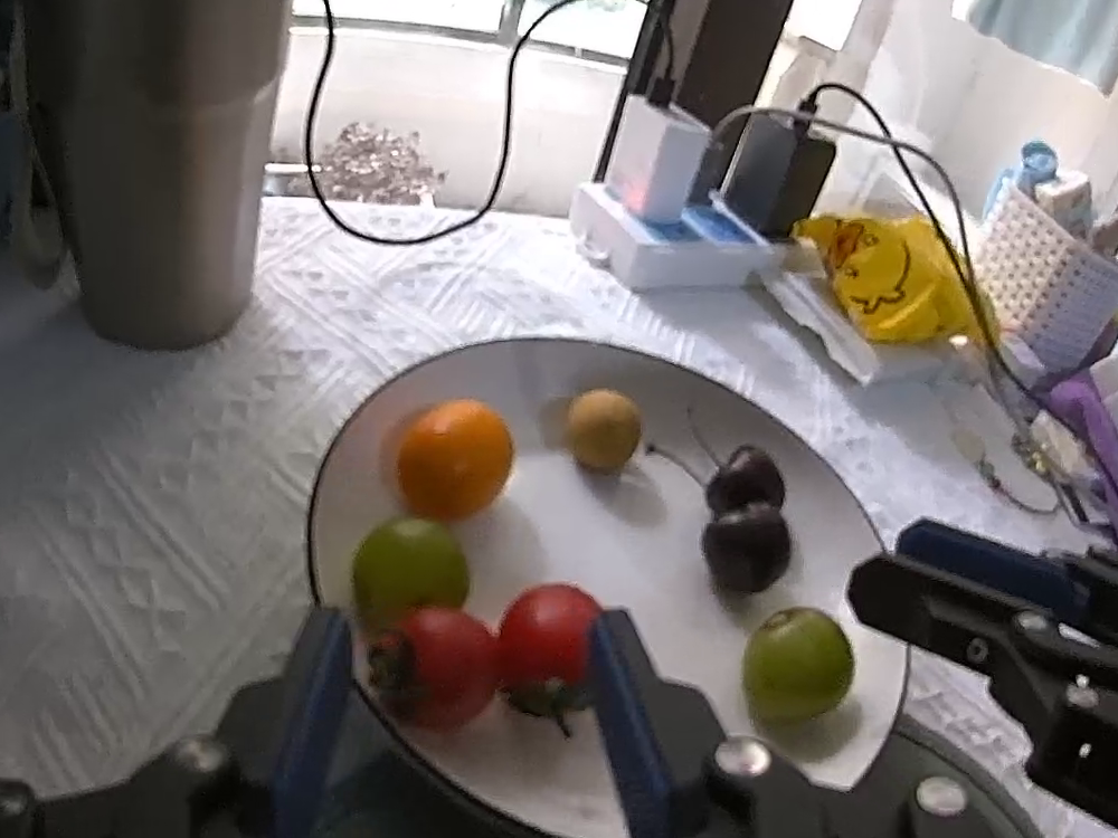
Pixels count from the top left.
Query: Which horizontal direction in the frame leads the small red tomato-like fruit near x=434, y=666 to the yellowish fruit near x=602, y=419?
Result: right
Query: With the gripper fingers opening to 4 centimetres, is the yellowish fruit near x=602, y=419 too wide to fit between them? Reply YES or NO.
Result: NO
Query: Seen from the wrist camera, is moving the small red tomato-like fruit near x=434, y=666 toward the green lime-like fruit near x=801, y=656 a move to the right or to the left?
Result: right
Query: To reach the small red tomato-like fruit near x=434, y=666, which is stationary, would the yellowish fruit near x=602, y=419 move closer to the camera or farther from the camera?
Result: closer
